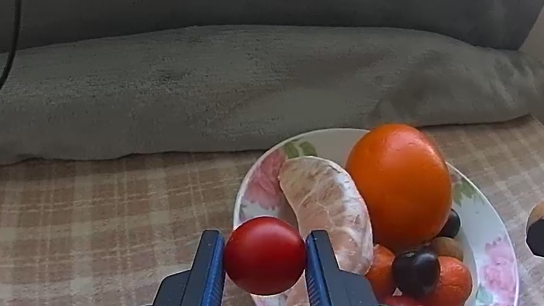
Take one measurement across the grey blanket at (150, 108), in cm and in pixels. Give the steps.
Physical span ~ 7.6 cm
Opposite edges: (140, 36), (156, 151)
Span in pixels = sqrt((156 - 140)**2 + (151 - 36)**2) = 116 px
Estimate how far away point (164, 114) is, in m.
0.24
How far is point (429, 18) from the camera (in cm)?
33.6
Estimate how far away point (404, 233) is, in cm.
20.5
